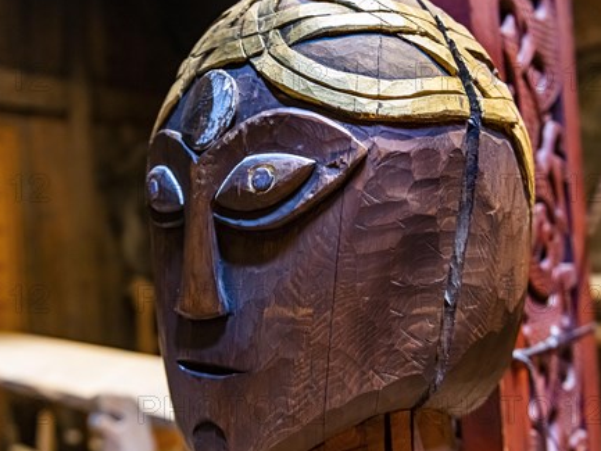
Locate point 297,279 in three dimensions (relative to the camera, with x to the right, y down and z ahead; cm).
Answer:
(0, 5, 58)

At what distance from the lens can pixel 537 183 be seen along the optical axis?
92 cm

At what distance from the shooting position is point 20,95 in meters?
2.86

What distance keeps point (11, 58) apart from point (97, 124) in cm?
50

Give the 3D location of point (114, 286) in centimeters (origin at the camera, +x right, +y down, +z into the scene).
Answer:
(-96, 31, 326)

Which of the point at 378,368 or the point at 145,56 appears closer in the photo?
the point at 378,368

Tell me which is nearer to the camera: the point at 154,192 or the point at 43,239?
the point at 154,192

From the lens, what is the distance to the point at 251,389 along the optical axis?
59 centimetres

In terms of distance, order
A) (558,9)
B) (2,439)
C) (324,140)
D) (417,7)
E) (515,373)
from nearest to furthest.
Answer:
(324,140) < (417,7) < (515,373) < (558,9) < (2,439)

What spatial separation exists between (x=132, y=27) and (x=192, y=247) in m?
2.68

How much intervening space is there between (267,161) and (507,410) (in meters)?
0.48

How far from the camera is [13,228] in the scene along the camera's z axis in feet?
9.20

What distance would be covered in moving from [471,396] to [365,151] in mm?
289

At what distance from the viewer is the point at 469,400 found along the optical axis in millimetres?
678

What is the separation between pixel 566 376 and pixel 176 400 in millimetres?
644

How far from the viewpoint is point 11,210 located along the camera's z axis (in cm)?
281

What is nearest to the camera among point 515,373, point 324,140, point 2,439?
point 324,140

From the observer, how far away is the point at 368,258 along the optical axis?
58 centimetres

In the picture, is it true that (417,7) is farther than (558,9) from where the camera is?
No

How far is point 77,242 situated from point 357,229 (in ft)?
9.02

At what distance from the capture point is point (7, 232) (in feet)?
9.14

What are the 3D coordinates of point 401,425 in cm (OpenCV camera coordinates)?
(10, 20, 65)

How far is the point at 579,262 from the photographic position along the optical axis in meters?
1.03
